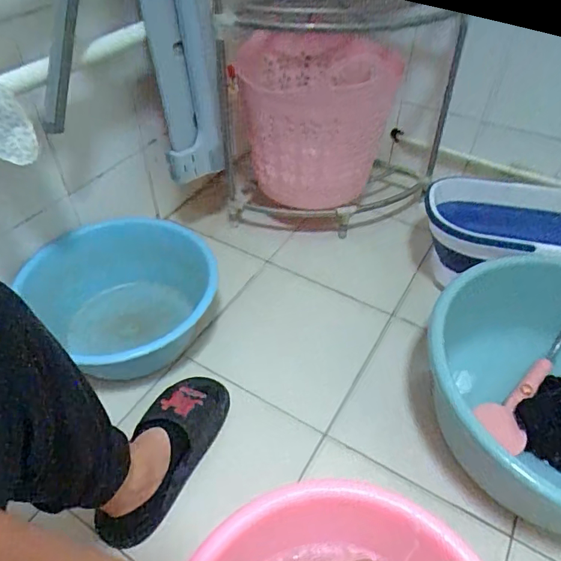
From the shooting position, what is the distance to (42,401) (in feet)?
1.27

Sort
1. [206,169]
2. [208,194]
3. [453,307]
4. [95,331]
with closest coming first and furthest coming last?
[453,307], [95,331], [206,169], [208,194]

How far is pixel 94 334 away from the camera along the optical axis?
0.97 meters

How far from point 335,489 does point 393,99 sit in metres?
0.86

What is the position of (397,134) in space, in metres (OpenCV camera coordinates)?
(0.294, -0.366, 1.173)

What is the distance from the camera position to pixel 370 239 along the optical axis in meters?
1.11

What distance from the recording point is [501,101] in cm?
100.7

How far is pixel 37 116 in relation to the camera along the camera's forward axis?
28.65 inches

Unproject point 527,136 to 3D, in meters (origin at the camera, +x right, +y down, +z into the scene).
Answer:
(0.545, -0.317, 1.034)

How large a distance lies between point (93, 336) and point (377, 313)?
1.916ft

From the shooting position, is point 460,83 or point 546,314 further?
point 460,83

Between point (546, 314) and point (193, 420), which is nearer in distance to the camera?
point (193, 420)

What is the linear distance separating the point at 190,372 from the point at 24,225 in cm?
40.4

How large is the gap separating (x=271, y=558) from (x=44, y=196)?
709 millimetres

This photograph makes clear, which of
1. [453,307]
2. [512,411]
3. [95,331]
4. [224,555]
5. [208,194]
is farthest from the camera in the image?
[208,194]

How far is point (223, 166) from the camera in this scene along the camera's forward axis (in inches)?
41.10

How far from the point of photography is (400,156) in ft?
3.88

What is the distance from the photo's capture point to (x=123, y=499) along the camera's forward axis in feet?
1.98

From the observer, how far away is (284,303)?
954 mm

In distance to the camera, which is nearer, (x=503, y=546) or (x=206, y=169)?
(x=503, y=546)

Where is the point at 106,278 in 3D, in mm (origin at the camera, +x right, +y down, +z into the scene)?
(-362, -4, 973)

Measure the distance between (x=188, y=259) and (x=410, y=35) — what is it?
62.9 centimetres

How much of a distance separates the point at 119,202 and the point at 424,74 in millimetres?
852
